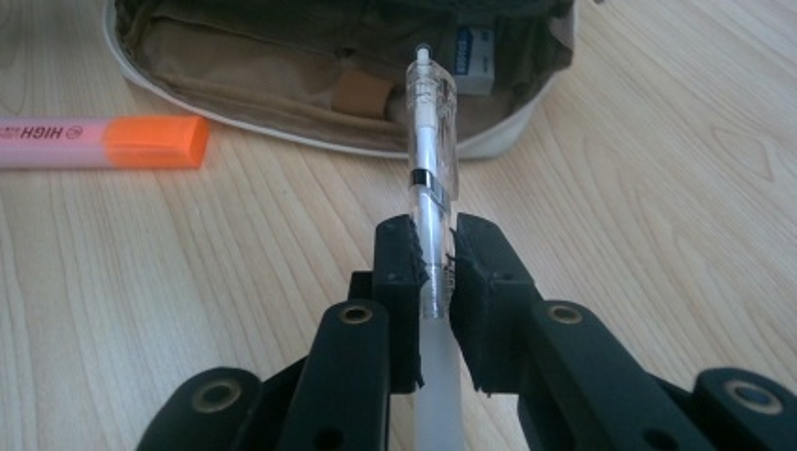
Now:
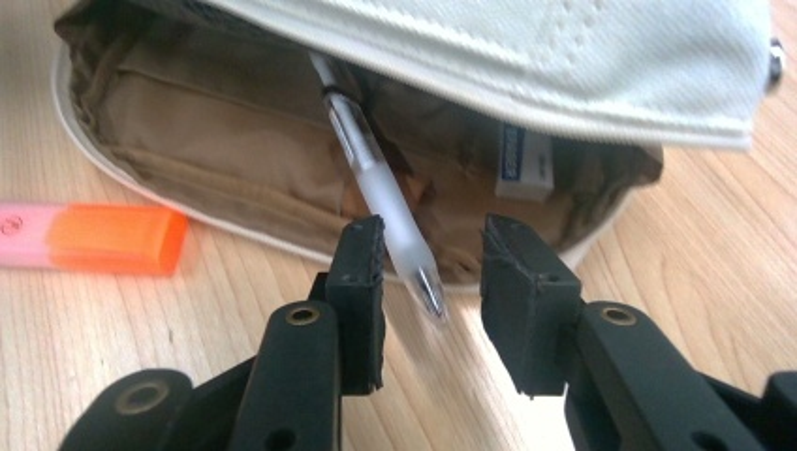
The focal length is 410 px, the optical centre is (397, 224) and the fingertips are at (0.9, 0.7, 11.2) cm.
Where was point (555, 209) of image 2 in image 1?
[499, 100]
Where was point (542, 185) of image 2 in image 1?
[486, 78]
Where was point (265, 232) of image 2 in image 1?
[271, 127]
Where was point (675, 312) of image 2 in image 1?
[594, 175]
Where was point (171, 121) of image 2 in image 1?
[196, 52]
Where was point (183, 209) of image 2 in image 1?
[206, 113]
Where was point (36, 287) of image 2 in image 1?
[92, 182]
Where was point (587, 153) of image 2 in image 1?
[524, 53]
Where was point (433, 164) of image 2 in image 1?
[400, 71]
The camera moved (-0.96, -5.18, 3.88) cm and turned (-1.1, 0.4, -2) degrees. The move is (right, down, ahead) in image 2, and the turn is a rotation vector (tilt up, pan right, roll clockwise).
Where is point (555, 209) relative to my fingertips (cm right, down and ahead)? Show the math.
Same point in image 1: (499, 100)
Lens distortion: small
With the camera's turn undone = (499, 100) rotated by (1.1, -0.4, 2) degrees = (501, 95)
Parallax in y = 95 − 209 = -114 px
Pixels from centre = 95 − 224 = -129 px
Depth = (focal length × move down − pixels from centre × move ahead) ÷ parallax = (410 × (-5.18) − (-129) × 3.88) ÷ (-114) = (-2123.8 − (-500.52)) ÷ (-114) = -1623.28 ÷ (-114) = 14.2 cm
Right of the camera = (x − centre x) × depth ÷ focal length = (555 − 397) × 14.2 ÷ 410 = 5.5 cm
Down from the camera = (y − centre y) × depth ÷ focal length = (209 − 224) × 14.2 ÷ 410 = -0.5 cm
Offset = (right, down, depth) − fingertips = (5.5, -0.5, 14.2) − (0.9, 0.7, 11.2) = (4.6, -1.2, 3.0) cm
Between the fingers? no
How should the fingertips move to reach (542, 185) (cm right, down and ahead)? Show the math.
Same point in image 1: (486, 78)
Lens distortion: small
With the camera's turn undone = (486, 78) rotated by (1.1, -0.4, 2) degrees = (489, 72)
Parallax in y = 72 − 185 = -113 px
Pixels from centre = 72 − 224 = -152 px
Depth = (focal length × move down − pixels from centre × move ahead) ÷ parallax = (410 × (-5.18) − (-152) × 3.88) ÷ (-113) = (-2123.8 − (-589.76)) ÷ (-113) = -1534.04 ÷ (-113) = 13.6 cm
Right of the camera = (x − centre x) × depth ÷ focal length = (542 − 397) × 13.6 ÷ 410 = 4.8 cm
Down from the camera = (y − centre y) × depth ÷ focal length = (185 − 224) × 13.6 ÷ 410 = -1.3 cm
Offset = (right, down, depth) − fingertips = (4.8, -1.3, 13.6) − (0.9, 0.7, 11.2) = (3.9, -2.0, 2.4) cm
Between the fingers? no
